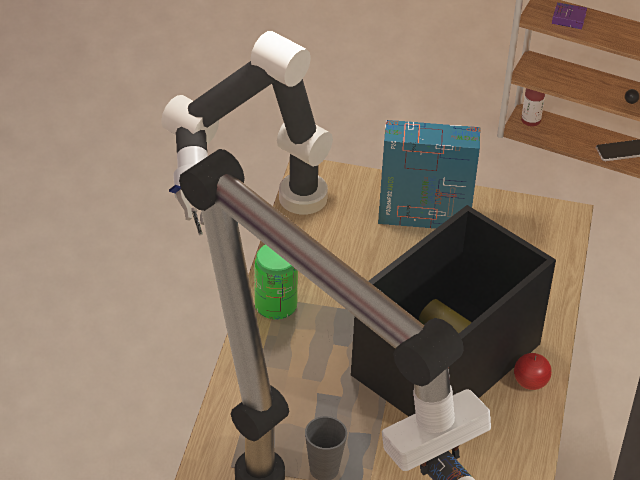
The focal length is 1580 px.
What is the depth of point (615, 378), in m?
4.08
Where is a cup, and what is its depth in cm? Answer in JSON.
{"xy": [325, 446], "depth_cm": 267.7}
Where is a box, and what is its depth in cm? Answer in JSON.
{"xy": [427, 172], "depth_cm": 301.5}
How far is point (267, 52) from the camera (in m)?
2.82
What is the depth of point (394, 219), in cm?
310.8
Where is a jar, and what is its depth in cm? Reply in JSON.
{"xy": [274, 285], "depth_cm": 285.6}
